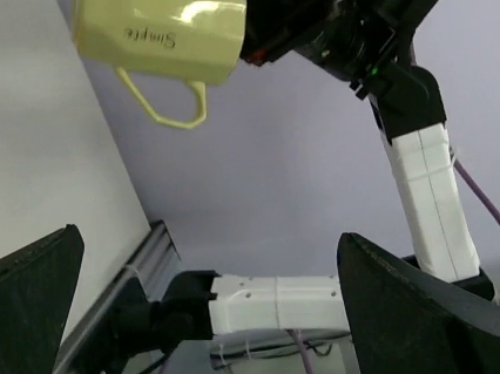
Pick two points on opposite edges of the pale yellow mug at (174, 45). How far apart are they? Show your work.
Real size ≈ 10.9 cm
Edge pixels: (73, 30), (238, 56)
Apparent size = sqrt((238 - 73)^2 + (56 - 30)^2) = 167 px
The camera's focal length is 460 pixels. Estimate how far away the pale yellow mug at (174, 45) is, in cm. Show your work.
Depth = focal length * real size / apparent size = 460 * 10.9 / 167 = 30.0 cm
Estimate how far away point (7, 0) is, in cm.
59.6
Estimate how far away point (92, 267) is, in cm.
61.2
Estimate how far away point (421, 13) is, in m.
0.395
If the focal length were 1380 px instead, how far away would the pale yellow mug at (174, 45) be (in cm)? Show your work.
Depth = focal length * real size / apparent size = 1380 * 10.9 / 167 = 90.1 cm
